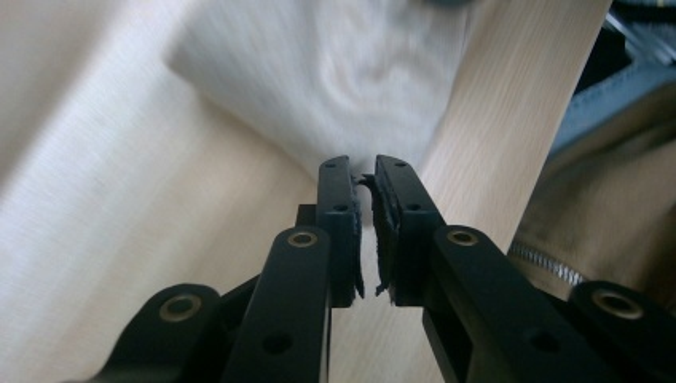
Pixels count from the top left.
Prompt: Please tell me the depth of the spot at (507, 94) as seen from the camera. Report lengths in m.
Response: 0.160

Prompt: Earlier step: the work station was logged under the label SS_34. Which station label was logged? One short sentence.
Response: The station was logged as SS_34.

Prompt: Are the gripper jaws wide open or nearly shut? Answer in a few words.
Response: Nearly shut, with a narrow gap

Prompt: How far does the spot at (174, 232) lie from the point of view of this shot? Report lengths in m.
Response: 0.122

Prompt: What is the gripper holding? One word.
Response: Nothing

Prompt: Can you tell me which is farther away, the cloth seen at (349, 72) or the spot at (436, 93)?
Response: spot at (436, 93)

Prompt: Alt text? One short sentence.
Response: A black gripper points toward a pale cloth on a light wood-grain surface, with brown zippered fabric at the right.

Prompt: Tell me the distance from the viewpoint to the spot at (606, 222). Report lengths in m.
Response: 0.193

